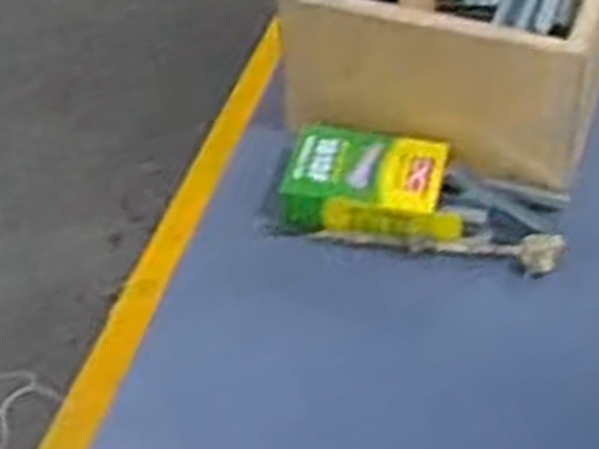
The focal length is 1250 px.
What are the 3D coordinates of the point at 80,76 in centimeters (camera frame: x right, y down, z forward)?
(-37.8, -25.5, 216.5)

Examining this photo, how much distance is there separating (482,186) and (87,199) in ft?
4.186

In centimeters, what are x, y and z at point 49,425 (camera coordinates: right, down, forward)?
(-33.1, 26.7, 169.2)

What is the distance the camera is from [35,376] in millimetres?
1761

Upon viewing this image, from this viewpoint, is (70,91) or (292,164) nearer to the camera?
(292,164)

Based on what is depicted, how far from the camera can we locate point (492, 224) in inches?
34.48

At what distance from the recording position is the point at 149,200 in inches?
81.03

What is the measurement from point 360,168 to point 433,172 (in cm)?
5.2

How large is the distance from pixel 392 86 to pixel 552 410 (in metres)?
0.251

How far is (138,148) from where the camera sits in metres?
2.116

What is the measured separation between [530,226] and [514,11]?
0.170 m

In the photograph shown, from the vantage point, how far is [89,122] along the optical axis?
2126 mm

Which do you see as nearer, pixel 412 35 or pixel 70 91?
pixel 412 35

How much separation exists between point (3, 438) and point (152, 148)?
605mm

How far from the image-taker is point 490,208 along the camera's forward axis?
2.851ft

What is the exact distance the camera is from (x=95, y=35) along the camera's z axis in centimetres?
222.3

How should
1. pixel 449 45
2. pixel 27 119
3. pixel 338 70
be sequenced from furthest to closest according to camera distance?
pixel 27 119 → pixel 338 70 → pixel 449 45

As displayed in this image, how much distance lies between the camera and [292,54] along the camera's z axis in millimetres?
914

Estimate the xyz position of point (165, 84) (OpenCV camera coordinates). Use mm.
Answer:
(-227, -237, 2128)

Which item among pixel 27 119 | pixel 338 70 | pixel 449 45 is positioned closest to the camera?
pixel 449 45

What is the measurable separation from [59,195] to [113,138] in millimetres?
138

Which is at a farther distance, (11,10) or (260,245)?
(11,10)

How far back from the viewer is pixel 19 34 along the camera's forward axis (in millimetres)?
2271
